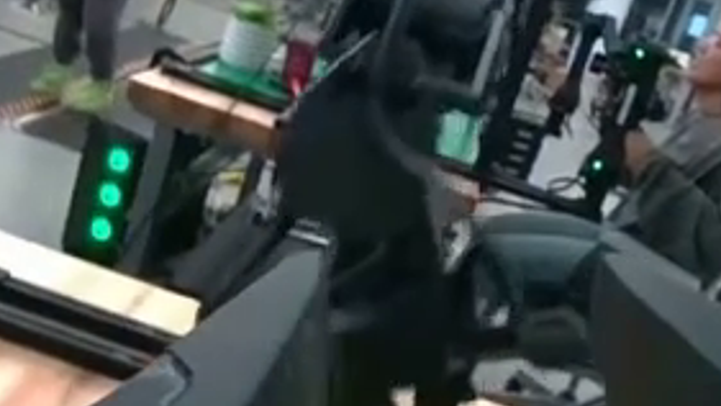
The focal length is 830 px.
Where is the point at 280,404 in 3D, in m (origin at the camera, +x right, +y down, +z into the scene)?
(-0.007, 0.019, 0.080)

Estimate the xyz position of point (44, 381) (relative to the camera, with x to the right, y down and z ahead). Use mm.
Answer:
(-270, 152, 739)

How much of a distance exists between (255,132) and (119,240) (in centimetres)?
97.3

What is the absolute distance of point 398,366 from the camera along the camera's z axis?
38.1 cm

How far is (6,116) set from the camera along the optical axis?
3823 mm

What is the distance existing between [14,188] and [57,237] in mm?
396

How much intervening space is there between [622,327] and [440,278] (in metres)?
0.285

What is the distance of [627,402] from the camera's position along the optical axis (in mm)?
94

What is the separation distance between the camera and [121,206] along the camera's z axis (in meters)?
2.589

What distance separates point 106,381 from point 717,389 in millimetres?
752

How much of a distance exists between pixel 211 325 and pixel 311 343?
14 mm

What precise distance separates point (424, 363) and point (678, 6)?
5.242m

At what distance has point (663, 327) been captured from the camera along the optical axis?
84 mm

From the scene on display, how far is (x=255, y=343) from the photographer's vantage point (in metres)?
0.079

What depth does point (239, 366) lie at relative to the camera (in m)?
0.074

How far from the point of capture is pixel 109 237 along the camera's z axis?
8.570 feet

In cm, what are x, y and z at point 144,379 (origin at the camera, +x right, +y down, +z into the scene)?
(-1.8, 1.5, 7.2)

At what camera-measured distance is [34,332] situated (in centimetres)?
77.6
